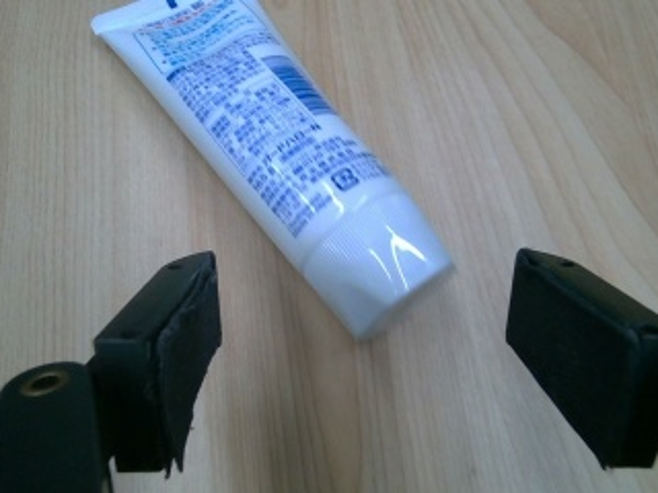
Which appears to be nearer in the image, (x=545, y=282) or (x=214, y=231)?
(x=545, y=282)

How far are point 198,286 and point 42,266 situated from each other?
0.09m

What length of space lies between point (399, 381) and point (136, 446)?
9.1cm

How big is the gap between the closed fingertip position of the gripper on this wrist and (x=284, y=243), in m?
0.03

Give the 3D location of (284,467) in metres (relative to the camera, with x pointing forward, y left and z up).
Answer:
(0.132, 0.013, -0.066)

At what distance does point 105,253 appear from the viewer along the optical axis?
14.8cm

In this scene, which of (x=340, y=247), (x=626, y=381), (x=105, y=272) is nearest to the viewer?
(x=626, y=381)

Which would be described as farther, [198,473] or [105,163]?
[105,163]

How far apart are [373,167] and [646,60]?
0.15 m

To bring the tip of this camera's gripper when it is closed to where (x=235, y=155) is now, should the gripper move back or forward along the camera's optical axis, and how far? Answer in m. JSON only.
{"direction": "forward", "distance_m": 0.020}

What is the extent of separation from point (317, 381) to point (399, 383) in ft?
0.09

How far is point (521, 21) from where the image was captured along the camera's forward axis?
0.19 m

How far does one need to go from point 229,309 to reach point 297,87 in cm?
7.4

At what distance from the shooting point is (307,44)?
0.591ft

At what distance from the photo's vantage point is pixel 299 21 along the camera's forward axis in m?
0.18

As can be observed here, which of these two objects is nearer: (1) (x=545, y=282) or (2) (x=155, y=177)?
(1) (x=545, y=282)

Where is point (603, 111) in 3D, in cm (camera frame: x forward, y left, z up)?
(18.1, -11.1, 5.5)

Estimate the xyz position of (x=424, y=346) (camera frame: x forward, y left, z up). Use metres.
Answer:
(0.146, -0.031, -0.033)

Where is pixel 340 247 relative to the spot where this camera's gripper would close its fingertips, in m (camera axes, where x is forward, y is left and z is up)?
(0.007, 0.005, 0.008)

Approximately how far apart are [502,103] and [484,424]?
4.77 inches

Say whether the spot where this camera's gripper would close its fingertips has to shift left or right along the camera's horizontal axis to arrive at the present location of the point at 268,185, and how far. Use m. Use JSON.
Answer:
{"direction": "left", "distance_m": 0.025}

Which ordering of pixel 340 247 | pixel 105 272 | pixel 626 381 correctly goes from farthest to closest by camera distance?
1. pixel 105 272
2. pixel 340 247
3. pixel 626 381

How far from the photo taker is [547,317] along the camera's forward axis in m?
0.09

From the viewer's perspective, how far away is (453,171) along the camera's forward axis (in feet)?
0.55

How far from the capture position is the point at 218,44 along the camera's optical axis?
0.15 meters

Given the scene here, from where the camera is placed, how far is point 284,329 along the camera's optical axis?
144 millimetres

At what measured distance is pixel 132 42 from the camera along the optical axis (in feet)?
0.53
